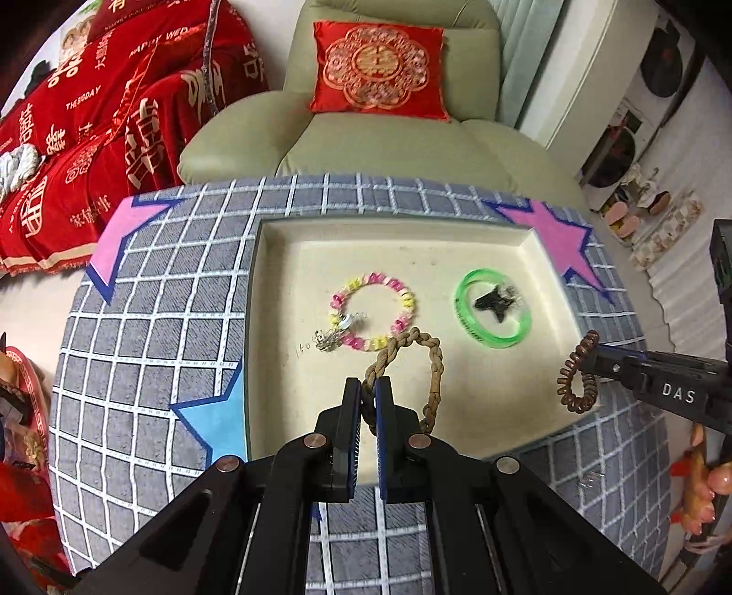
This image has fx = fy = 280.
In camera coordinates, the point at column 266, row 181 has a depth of 12 inches.
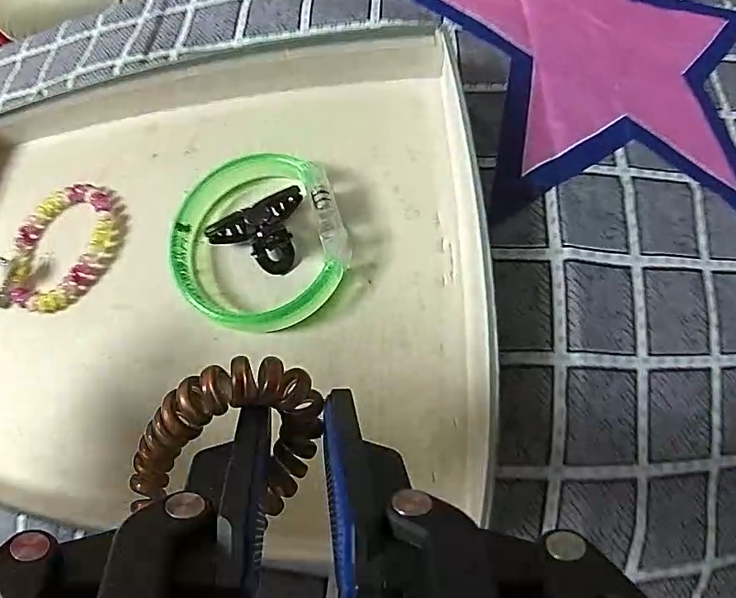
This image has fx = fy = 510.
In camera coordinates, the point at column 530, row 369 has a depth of 7 inches.
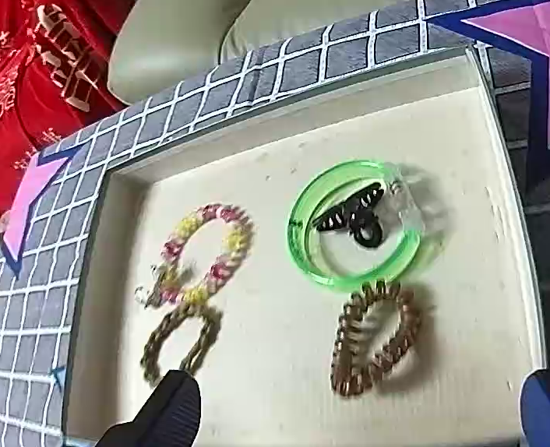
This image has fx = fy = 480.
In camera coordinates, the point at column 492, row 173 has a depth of 9 inches.
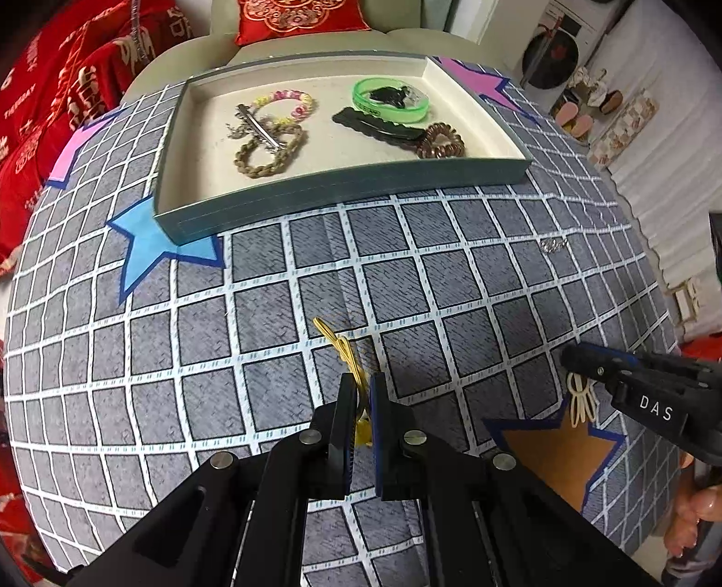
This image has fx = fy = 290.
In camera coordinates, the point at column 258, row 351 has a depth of 6 inches.
